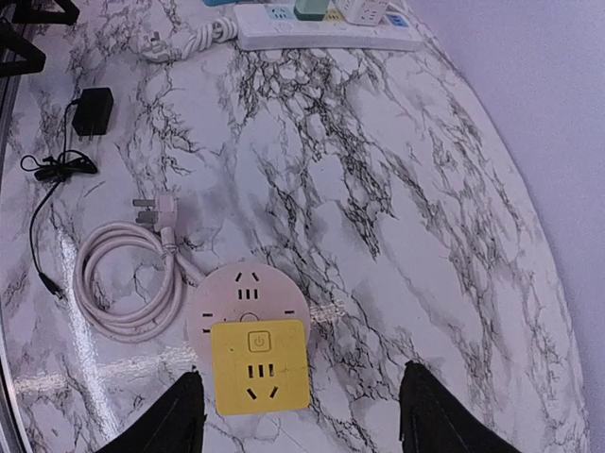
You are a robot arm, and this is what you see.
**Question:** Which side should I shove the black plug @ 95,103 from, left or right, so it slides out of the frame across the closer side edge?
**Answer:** right

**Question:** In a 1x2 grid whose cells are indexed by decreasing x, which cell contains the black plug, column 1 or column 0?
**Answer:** column 1

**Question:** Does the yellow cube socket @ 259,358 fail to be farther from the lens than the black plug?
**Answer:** yes

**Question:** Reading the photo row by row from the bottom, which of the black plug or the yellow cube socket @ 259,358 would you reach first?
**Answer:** the yellow cube socket

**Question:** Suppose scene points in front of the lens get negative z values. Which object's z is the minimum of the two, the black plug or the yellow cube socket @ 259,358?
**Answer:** the black plug

